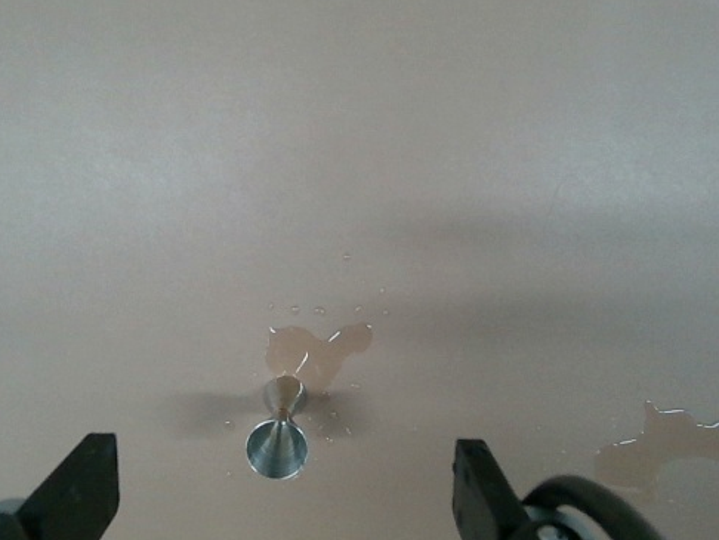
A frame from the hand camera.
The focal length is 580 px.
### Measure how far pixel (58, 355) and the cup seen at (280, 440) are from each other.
I get 24.5 cm.

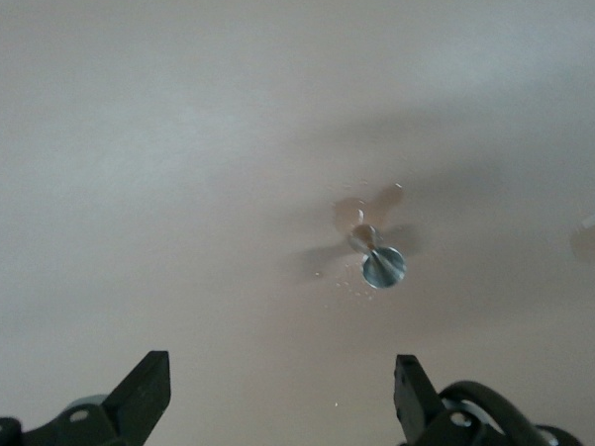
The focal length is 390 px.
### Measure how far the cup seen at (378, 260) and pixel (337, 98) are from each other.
I get 21.1 cm.

